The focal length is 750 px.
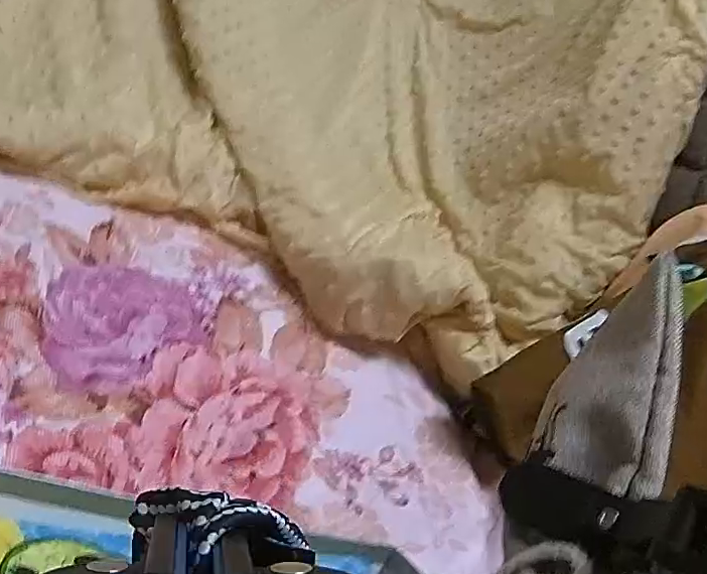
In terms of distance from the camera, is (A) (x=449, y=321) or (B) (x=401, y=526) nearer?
(B) (x=401, y=526)

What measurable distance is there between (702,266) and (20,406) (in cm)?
61.4

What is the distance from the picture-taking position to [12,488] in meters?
0.36

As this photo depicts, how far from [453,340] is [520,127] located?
0.956ft

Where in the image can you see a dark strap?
[217,519]

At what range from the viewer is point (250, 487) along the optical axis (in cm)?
49.9

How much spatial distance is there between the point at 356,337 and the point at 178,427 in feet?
0.66

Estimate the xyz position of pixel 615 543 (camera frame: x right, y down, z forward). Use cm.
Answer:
(6.6, 6.0, 16.9)

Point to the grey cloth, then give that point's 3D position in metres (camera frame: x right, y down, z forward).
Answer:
[614, 388], at (0.079, 0.028, 0.214)

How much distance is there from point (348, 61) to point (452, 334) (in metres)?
0.37

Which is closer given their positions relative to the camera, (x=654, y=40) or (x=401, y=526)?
(x=401, y=526)

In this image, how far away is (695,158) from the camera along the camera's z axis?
765mm

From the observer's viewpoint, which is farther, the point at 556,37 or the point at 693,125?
the point at 556,37

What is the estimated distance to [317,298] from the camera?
62.8cm

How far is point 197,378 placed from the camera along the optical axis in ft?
1.76

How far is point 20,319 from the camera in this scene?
465mm

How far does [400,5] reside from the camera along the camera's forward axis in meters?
0.92

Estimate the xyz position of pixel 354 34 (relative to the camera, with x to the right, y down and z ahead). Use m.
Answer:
(0.009, -0.302, 0.874)

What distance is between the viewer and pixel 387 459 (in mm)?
589
